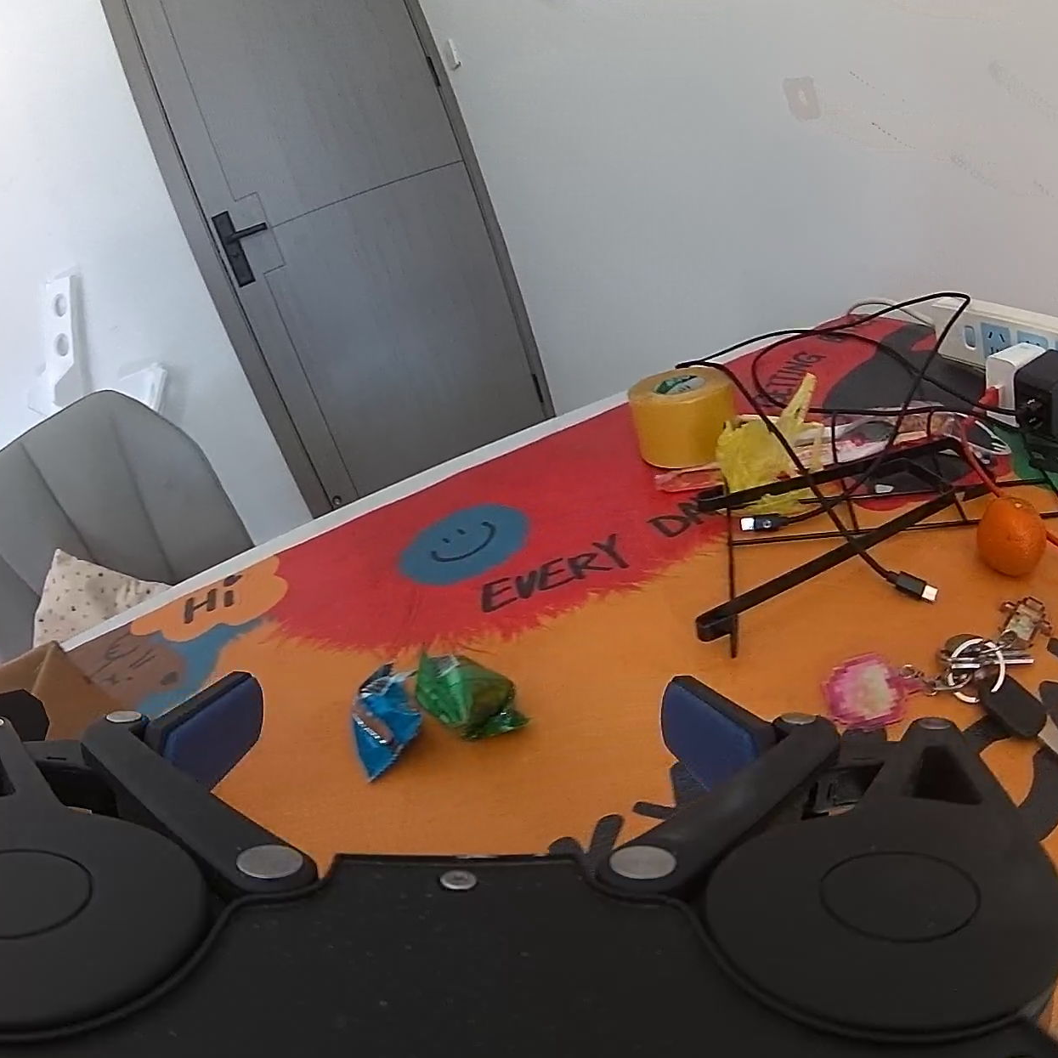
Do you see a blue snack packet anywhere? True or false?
true
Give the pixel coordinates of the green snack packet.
(466, 698)
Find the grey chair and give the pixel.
(91, 494)
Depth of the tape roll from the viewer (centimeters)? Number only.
40.9
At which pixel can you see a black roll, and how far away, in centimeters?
not found
